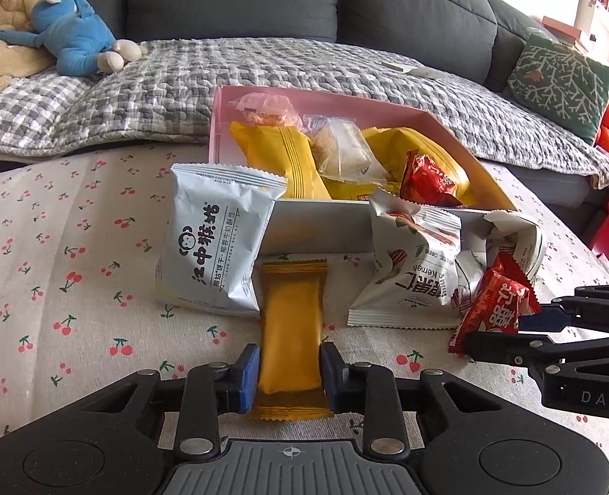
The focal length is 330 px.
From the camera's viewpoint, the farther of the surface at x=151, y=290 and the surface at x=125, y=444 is the surface at x=151, y=290.
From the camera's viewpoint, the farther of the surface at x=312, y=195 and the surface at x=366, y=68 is the surface at x=366, y=68.
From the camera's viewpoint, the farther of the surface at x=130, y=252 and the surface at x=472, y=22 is the surface at x=472, y=22.
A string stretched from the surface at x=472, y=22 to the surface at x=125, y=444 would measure 123.6cm.
